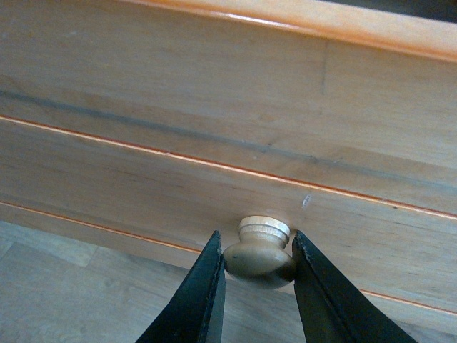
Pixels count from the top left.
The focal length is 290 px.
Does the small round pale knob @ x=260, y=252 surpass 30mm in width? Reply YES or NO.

NO.

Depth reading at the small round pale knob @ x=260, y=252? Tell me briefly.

Somewhere near 84mm.

